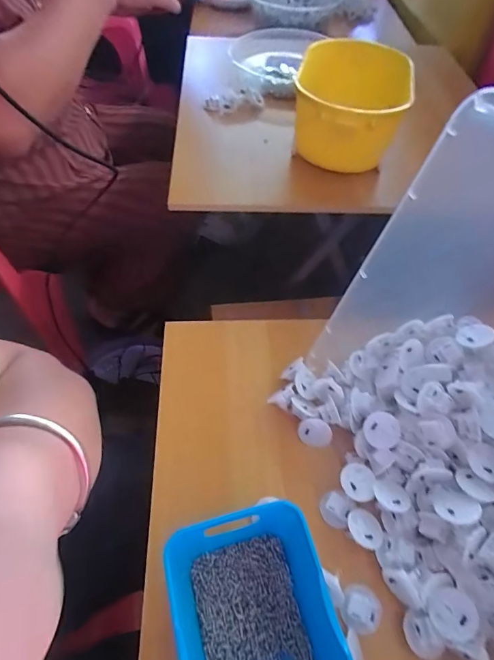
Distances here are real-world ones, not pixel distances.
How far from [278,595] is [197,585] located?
2.57 inches

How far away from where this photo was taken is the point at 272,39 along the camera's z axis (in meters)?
0.941

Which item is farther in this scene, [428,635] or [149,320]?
[149,320]

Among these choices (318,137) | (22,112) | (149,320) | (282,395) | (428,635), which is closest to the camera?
(428,635)

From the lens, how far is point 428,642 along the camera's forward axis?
0.954 ft

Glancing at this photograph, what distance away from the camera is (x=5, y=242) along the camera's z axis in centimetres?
72.2

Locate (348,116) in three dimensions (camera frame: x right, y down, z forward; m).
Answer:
(0.138, -0.290, 0.539)

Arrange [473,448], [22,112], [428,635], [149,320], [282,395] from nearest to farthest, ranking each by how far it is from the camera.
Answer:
[428,635], [473,448], [282,395], [22,112], [149,320]

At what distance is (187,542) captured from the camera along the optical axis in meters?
0.289

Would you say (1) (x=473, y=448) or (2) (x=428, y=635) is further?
(1) (x=473, y=448)

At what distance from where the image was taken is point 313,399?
16.14 inches

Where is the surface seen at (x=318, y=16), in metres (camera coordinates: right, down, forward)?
(0.215, -0.941, 1.195)

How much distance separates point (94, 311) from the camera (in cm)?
107.4

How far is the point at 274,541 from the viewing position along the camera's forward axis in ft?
1.085

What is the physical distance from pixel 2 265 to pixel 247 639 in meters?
0.755

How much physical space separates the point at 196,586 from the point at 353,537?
0.136 meters

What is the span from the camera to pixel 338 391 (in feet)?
1.314

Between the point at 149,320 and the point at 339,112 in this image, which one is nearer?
the point at 339,112

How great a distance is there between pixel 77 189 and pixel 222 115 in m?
0.305

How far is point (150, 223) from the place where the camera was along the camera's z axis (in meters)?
0.742

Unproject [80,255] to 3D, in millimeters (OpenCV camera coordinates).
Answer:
(-324, -145, 768)

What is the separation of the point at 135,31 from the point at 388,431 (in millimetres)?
1507

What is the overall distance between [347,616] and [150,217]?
664 mm
